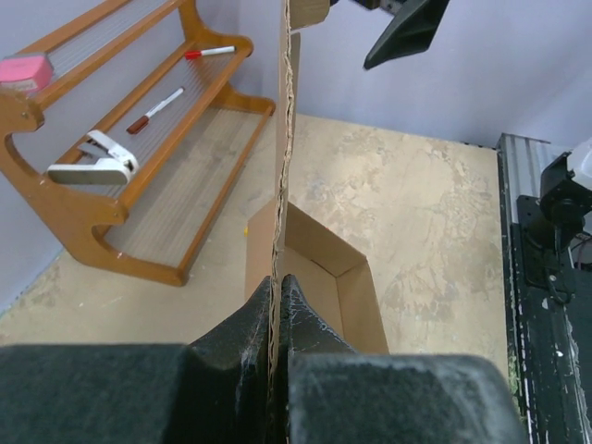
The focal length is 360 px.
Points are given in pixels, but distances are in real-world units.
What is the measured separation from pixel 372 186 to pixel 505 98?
0.343 meters

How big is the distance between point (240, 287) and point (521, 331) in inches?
16.21

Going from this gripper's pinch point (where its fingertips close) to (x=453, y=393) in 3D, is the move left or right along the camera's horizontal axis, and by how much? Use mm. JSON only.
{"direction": "right", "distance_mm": 21}

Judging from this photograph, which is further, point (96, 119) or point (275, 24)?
point (275, 24)

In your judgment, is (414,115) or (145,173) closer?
(145,173)

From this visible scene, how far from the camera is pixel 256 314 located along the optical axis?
101 mm

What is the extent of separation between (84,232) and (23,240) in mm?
130

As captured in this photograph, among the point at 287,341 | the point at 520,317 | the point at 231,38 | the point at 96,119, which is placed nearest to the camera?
the point at 287,341

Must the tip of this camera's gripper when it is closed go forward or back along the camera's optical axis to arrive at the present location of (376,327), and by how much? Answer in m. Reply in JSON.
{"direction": "forward", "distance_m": 0.265}

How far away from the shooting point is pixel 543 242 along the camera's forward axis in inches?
22.67

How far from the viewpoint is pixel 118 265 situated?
545 millimetres

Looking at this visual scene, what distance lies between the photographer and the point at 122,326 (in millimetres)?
510

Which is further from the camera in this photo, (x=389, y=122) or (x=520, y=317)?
(x=389, y=122)

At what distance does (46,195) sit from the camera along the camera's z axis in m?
0.445

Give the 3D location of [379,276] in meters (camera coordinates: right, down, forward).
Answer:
(0.124, 0.080, 0.567)

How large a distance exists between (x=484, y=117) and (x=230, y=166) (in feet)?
1.822

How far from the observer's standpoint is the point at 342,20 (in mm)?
716

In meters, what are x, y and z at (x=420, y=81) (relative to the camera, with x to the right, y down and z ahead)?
(0.255, -0.305, 0.762)

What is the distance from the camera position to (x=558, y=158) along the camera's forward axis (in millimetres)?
532

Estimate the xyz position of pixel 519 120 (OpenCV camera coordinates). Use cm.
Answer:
(46.7, -22.3, 76.0)

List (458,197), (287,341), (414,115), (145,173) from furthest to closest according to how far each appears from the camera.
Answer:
(414,115) → (458,197) → (145,173) → (287,341)

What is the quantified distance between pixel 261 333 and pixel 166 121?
567mm

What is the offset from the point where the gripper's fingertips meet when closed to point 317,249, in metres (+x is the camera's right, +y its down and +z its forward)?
(0.030, 0.006, 0.309)

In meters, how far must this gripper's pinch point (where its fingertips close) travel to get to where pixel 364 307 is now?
0.305

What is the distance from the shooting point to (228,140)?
2.593 ft

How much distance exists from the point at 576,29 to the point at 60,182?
0.856 m

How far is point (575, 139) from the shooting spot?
2.468 ft
